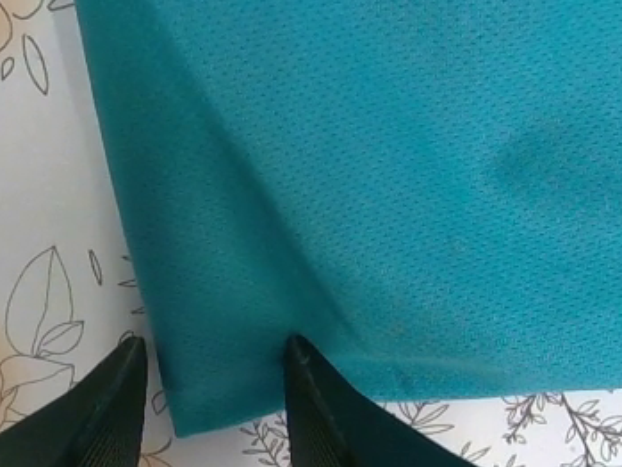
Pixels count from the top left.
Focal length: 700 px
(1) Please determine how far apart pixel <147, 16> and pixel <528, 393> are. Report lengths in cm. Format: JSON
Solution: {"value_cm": 11.5}
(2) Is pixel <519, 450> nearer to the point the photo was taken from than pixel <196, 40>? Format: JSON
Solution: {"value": false}
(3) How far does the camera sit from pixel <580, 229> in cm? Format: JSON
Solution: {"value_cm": 14.9}
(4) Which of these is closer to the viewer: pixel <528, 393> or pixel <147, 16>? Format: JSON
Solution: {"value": "pixel <147, 16>"}
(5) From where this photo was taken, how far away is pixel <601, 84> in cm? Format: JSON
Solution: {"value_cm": 14.2}
